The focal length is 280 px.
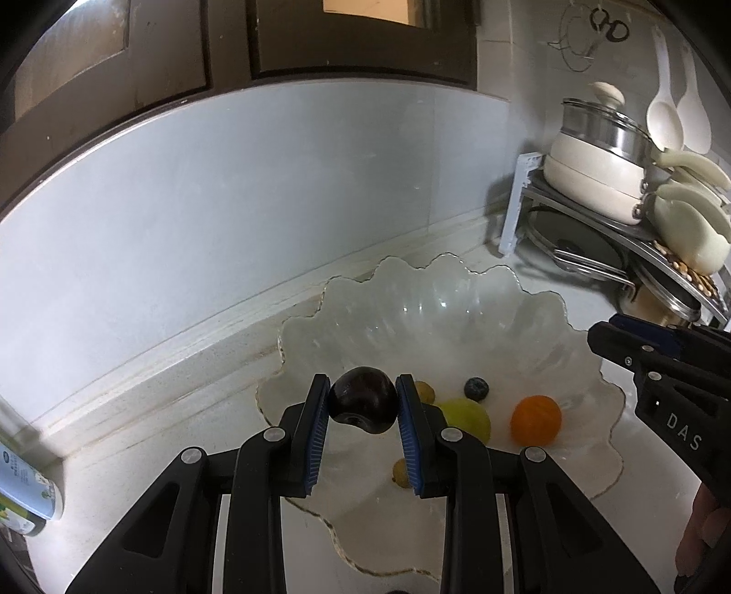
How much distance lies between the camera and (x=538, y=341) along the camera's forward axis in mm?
240

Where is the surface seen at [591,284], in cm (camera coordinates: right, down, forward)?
(38.4, -4.1, 35.4)

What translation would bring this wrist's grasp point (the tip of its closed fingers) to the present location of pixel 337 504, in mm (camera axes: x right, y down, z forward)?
(-15, 85, 11)

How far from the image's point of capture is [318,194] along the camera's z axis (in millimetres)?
240

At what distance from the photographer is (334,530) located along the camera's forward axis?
0.379ft

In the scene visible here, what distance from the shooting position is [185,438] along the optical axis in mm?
209

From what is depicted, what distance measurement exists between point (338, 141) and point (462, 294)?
0.629 feet

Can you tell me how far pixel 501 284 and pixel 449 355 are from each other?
3.62 inches

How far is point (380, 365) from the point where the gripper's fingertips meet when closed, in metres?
0.129

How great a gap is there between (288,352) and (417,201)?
23.2cm

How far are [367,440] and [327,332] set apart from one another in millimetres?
96

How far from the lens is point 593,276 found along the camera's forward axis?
29.1 cm

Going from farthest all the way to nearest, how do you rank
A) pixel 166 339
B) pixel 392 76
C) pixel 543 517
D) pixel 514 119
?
pixel 514 119 > pixel 392 76 > pixel 166 339 > pixel 543 517

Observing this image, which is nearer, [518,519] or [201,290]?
[518,519]

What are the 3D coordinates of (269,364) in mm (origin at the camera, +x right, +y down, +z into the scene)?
(-97, 57, 277)

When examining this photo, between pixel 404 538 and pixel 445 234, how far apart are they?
361 millimetres

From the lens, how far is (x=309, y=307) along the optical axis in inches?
11.53

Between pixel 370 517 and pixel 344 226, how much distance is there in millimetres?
258

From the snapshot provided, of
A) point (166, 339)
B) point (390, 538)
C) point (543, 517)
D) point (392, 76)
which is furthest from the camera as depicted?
point (392, 76)

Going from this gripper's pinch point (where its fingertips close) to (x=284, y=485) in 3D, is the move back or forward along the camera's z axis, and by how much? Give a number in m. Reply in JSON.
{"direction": "back", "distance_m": 0.072}

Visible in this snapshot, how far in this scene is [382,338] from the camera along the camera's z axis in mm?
266

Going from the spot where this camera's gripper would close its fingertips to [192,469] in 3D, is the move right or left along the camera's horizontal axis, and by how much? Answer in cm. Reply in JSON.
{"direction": "left", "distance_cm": 4.4}

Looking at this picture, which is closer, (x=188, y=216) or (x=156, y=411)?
(x=188, y=216)

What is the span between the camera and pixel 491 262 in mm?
399

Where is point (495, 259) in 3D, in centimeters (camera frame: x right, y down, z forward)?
(21.1, -7.9, 40.4)

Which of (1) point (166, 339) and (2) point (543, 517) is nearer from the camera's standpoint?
(2) point (543, 517)

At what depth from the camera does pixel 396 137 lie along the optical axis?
24.8 centimetres
